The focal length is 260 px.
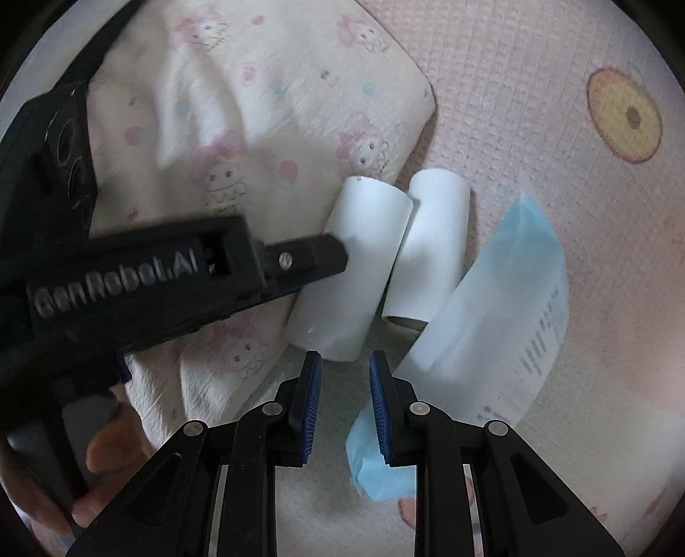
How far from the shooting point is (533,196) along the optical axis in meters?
0.137

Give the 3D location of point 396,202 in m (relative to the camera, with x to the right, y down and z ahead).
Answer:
(0.029, -0.045, 0.133)

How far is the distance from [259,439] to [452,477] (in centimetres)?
5.2

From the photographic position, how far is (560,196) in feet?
0.419

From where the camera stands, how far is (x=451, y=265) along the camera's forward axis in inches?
5.49

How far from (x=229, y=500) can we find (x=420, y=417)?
60 mm

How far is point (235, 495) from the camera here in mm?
43

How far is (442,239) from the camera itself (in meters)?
0.139

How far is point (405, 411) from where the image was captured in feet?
0.257

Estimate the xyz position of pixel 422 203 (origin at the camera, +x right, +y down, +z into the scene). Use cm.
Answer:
(4.7, -4.9, 14.4)

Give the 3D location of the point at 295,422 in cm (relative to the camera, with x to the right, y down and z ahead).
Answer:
(-1.5, 4.3, 7.4)

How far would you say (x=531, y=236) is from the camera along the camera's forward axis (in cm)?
11.2

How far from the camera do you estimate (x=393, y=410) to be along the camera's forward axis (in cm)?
7.9

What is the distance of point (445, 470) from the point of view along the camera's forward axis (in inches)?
1.95
